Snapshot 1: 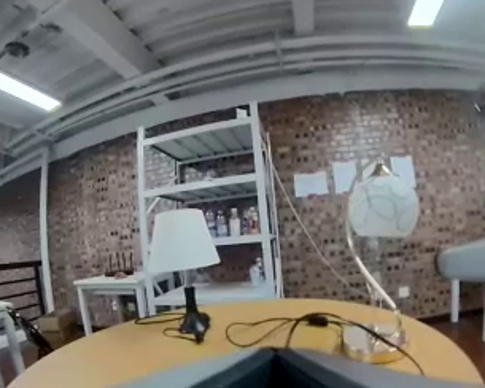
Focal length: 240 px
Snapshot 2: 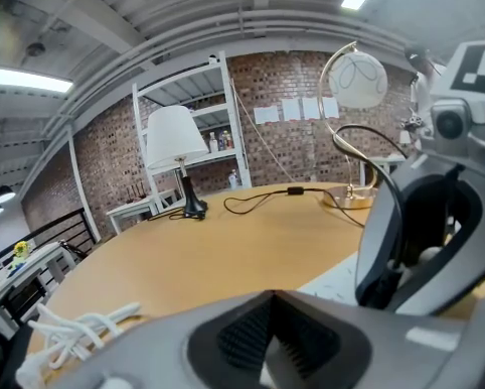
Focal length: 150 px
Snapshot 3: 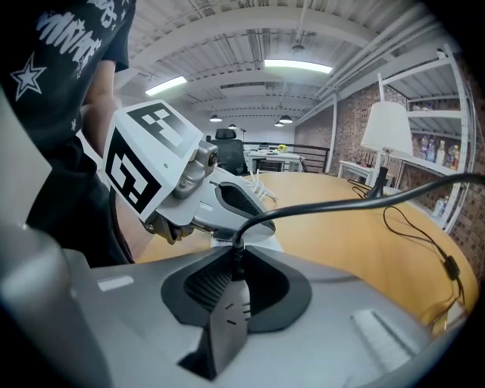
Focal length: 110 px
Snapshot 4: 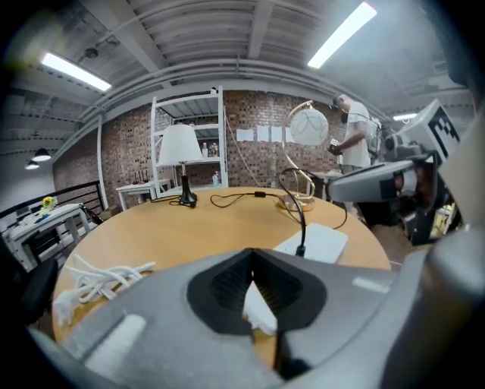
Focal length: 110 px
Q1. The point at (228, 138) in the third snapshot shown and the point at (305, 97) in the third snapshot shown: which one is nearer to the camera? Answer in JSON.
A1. {"estimate": "point at (228, 138) in the third snapshot shown"}

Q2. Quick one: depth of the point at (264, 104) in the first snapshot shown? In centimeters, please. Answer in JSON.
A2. {"estimate_cm": 223}

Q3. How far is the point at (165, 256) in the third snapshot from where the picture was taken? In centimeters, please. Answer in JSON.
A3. {"estimate_cm": 14}

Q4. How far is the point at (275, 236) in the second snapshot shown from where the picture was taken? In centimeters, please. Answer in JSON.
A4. {"estimate_cm": 25}

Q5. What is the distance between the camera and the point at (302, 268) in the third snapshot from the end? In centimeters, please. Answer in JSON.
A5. {"estimate_cm": 16}

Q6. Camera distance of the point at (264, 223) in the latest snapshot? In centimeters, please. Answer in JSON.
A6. {"estimate_cm": 31}

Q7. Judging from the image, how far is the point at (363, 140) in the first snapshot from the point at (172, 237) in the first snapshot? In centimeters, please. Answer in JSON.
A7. {"estimate_cm": 194}

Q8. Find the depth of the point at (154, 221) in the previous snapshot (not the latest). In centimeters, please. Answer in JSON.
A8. {"estimate_cm": 11}

